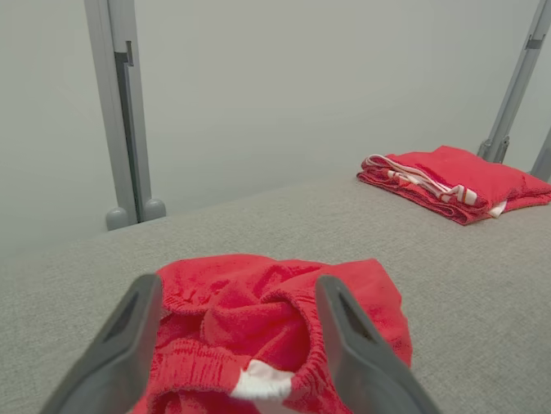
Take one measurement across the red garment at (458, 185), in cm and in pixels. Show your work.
Physical size ≈ 18.6 cm
Endpoints: (372, 155), (520, 207)
Apparent size = √((520 − 372)² + (207 − 155)²) = 157 px
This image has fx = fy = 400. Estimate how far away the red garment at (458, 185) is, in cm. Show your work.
Distance from the camera = focal length × physical size ÷ apparent size = 400 × 18.6 ÷ 157 = 47.4 cm
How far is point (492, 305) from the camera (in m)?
0.328
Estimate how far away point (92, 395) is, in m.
0.070
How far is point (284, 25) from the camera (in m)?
0.672
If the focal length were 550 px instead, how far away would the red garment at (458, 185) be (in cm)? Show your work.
Distance from the camera = focal length × physical size ÷ apparent size = 550 × 18.6 ÷ 157 = 65.2 cm
